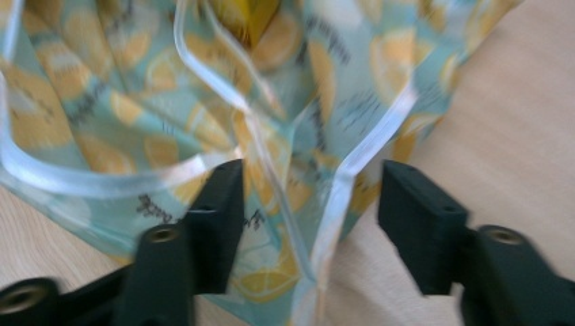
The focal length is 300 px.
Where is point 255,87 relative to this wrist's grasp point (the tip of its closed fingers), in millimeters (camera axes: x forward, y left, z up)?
(49, 26, 48)

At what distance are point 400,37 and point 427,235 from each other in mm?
89

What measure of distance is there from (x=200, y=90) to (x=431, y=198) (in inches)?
5.26

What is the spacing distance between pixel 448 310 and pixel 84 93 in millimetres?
203

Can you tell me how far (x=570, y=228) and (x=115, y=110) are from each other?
227 mm

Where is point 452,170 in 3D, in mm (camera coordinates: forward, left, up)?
(149, -84, -4)

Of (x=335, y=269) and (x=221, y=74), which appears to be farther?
(x=221, y=74)

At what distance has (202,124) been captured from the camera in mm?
151

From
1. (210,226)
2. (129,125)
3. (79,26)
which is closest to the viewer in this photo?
(210,226)

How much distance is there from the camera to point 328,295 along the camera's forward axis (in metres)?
0.129

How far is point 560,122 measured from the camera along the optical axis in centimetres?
15.8

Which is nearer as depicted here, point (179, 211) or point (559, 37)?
point (179, 211)

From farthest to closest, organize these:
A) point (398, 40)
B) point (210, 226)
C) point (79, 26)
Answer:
1. point (79, 26)
2. point (398, 40)
3. point (210, 226)

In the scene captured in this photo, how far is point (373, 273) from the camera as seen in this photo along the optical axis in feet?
0.430

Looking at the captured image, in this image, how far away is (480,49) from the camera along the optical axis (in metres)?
0.179

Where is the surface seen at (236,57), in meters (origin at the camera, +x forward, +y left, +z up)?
(0.167, 0.029, 0.059)

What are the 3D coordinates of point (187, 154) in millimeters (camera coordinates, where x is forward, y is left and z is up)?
(145, 49, 4)

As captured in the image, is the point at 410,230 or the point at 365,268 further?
the point at 365,268

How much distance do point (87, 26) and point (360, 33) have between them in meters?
0.159

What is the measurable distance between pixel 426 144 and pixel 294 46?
0.095 m

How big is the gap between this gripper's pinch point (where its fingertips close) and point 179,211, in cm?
5.7

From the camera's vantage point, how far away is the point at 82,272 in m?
0.131

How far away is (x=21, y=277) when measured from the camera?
0.135m

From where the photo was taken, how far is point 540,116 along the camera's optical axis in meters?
0.160

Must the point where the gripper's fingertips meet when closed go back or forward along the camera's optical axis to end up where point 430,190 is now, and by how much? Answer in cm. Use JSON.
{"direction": "back", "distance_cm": 3.5}

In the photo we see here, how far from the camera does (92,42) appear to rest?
17.2cm

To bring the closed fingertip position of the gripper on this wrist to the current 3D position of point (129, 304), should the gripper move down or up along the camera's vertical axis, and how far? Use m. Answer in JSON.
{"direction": "down", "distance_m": 0.017}
